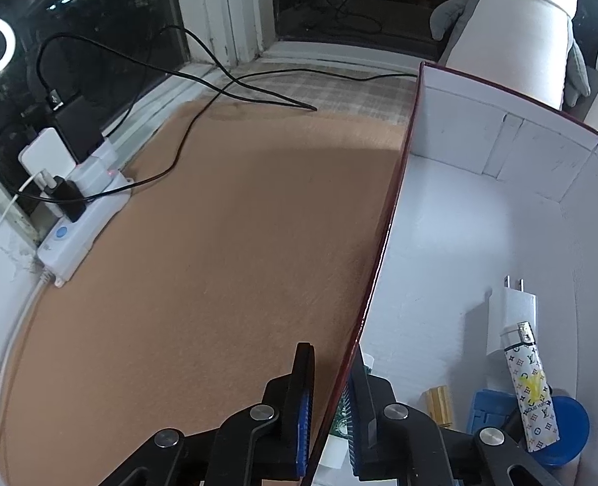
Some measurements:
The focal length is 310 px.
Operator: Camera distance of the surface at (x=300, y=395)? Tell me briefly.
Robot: The depth of the surface at (x=300, y=395) is 8.3 cm.
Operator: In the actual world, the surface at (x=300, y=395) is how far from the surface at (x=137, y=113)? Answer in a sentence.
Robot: The direct distance between the surface at (x=300, y=395) and the surface at (x=137, y=113) works out to 42.9 cm.
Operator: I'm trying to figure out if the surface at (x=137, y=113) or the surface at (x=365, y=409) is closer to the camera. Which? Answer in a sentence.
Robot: Between the surface at (x=137, y=113) and the surface at (x=365, y=409), the one more in the foreground is the surface at (x=365, y=409).
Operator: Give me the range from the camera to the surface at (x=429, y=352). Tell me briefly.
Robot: The scene depth at the surface at (x=429, y=352) is 18.1 cm.
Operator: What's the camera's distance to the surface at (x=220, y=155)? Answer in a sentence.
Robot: Relative to the camera, the surface at (x=220, y=155) sits at a depth of 31.7 cm.
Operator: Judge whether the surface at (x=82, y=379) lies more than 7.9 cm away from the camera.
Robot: yes
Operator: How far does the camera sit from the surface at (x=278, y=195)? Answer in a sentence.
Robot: From where the picture was taken, the surface at (x=278, y=195) is about 27.2 cm away.
